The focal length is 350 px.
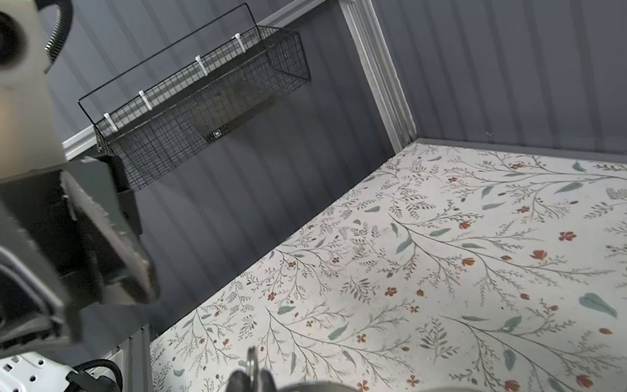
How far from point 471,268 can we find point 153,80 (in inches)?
23.31

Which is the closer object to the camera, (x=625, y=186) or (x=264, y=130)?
(x=625, y=186)

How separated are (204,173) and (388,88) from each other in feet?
1.55

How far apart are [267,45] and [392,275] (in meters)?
0.47

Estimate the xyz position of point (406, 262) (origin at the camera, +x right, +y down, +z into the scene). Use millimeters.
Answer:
(131, 92, 549)

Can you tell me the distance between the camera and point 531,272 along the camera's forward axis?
458 mm

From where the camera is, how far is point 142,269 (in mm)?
116

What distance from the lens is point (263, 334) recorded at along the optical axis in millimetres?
545

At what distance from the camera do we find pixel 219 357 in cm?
54.0

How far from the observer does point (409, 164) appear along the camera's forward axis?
782 millimetres

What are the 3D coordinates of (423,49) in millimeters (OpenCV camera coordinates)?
(213, -278, 750)

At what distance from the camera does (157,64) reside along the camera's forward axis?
0.61 meters

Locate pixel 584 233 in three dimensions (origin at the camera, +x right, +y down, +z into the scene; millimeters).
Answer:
(311, 41, 475)

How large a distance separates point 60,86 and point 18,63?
54.4 centimetres

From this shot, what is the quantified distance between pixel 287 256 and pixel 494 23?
0.51 meters

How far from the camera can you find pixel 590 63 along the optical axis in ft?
1.80

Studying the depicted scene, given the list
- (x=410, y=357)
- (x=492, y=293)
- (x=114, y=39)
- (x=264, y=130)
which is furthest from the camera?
(x=264, y=130)

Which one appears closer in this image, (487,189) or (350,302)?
(350,302)

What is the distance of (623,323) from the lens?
37.8 cm

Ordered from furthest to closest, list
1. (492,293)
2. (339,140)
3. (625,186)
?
1. (339,140)
2. (625,186)
3. (492,293)

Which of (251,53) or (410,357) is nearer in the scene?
(410,357)

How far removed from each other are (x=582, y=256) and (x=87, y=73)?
0.76 meters

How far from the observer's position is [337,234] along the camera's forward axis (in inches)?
26.89
